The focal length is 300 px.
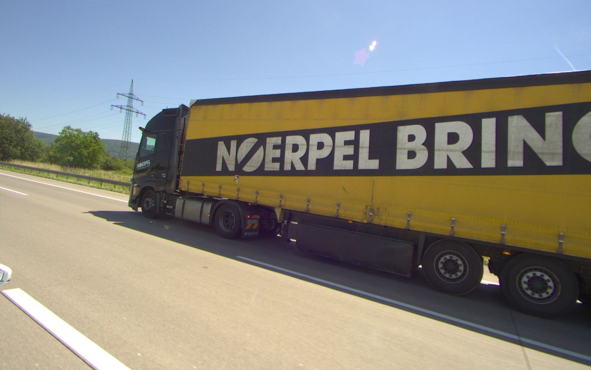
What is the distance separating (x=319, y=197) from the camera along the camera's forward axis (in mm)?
7151

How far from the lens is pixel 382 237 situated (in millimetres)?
6896

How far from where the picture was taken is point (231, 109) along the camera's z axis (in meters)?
8.89

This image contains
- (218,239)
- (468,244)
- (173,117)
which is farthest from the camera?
(173,117)

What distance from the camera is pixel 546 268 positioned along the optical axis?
517 cm

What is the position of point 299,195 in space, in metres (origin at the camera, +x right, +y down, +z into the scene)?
(0.06, 0.04, 7.45)

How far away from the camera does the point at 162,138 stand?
1074 cm

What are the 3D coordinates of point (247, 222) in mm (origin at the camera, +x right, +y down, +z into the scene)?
(-1391, 791, 8533)

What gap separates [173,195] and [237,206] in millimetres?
2523

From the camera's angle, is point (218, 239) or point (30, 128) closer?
point (218, 239)

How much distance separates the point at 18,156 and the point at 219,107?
227 feet

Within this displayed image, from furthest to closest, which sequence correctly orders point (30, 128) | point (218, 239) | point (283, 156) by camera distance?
point (30, 128), point (218, 239), point (283, 156)

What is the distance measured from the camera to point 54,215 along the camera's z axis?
9029mm

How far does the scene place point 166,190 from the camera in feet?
35.2

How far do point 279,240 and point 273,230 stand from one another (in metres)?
0.43

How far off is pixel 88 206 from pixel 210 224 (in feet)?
21.3

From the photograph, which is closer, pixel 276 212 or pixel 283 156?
pixel 283 156

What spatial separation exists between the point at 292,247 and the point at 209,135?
4102mm

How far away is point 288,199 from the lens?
300 inches

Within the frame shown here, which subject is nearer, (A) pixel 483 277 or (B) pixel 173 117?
(A) pixel 483 277

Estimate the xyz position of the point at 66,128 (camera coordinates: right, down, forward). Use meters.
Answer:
(-41.21, -11.19, 54.21)

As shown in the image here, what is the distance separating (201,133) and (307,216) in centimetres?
479

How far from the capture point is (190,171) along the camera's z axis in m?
9.56
